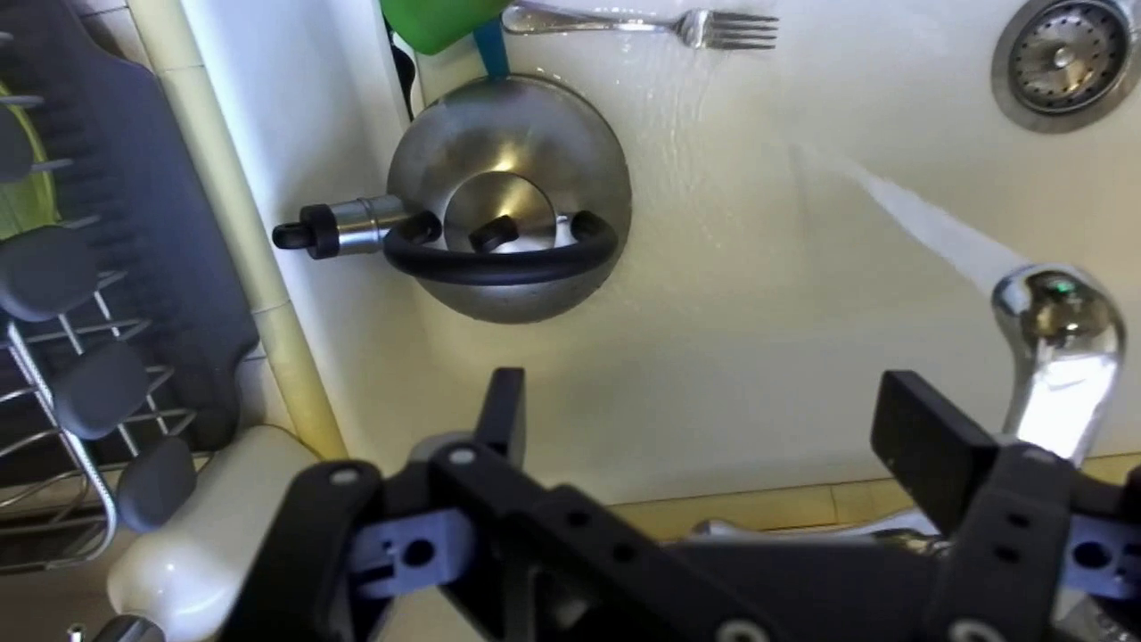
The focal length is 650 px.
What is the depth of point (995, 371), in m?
0.528
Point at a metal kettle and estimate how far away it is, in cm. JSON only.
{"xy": [496, 221], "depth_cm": 41.4}
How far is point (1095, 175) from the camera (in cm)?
52.2
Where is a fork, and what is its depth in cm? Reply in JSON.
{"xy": [710, 29], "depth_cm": 50.0}
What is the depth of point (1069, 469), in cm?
11.3
